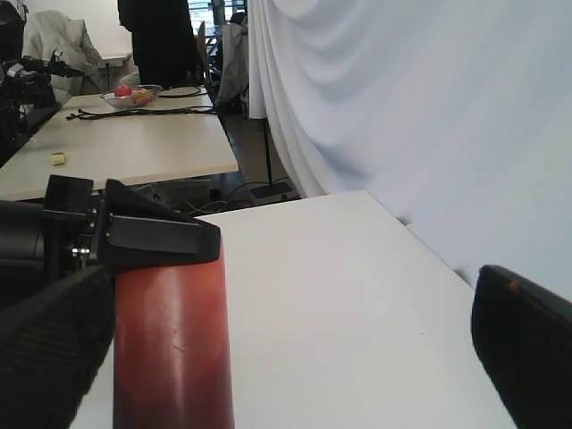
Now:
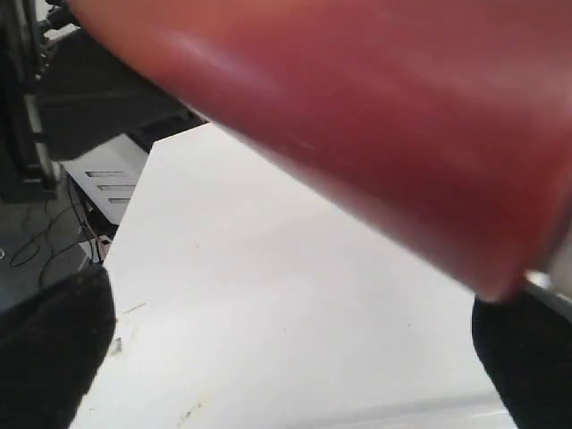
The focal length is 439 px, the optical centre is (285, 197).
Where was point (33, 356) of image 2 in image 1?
on the gripper
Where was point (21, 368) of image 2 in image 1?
on the gripper
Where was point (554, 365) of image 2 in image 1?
on the gripper
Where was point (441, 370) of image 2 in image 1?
out of view
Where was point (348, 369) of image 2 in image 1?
out of view
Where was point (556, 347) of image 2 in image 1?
on the gripper
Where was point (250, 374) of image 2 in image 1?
out of view
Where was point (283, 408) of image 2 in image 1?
out of view
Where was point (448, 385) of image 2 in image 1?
out of view
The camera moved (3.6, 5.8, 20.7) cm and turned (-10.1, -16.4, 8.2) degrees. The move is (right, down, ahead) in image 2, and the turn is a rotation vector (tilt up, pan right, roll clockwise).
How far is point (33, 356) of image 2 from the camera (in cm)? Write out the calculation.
Match in image 1: it moves with the camera, so can't triangulate
Estimated depth ≈ 8.7 cm
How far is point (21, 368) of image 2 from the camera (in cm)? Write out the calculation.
Match in image 1: it moves with the camera, so can't triangulate
Estimated depth ≈ 8.3 cm
